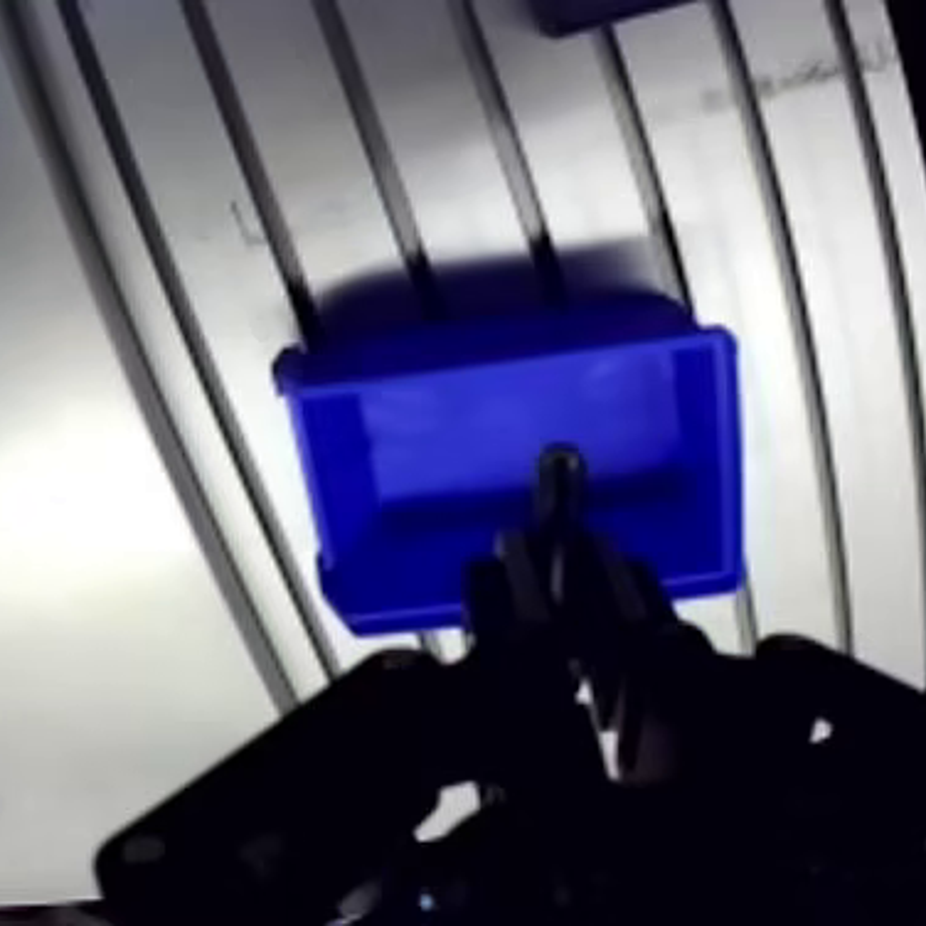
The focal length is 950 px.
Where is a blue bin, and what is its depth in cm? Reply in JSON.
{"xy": [442, 493], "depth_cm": 41.2}
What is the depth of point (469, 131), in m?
0.355
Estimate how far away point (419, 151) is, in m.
0.359
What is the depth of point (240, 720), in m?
0.457
